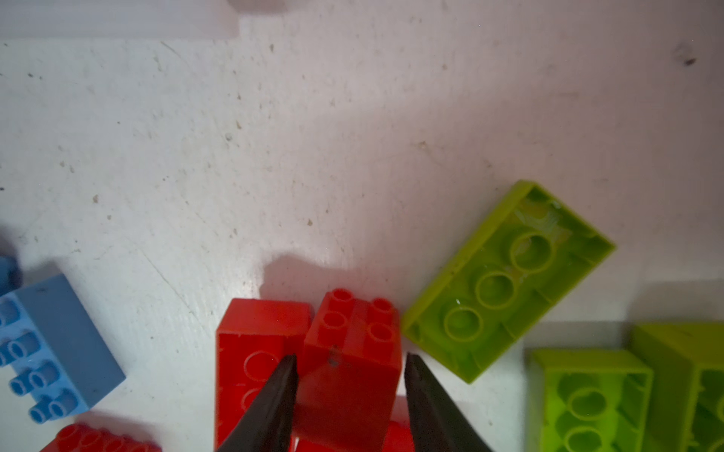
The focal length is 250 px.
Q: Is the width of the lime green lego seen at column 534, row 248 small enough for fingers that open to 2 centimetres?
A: No
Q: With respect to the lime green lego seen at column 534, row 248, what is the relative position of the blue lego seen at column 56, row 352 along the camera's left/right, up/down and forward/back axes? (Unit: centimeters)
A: 20.1 centimetres to the left, 4.9 centimetres down, 3.6 centimetres forward
